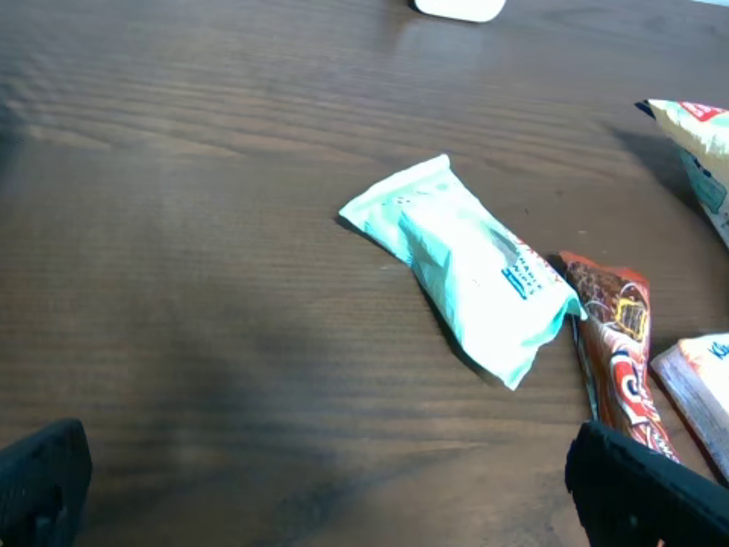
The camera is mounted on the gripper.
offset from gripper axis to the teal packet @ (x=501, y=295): Right 0.083 m; down 0.037 m
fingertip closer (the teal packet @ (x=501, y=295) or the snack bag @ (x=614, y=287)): The teal packet
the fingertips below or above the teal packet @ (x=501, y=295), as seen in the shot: Below
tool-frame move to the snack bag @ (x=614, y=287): Right 0.150 m; down 0.046 m; forward 0.155 m
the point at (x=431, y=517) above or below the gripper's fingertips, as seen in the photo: Below
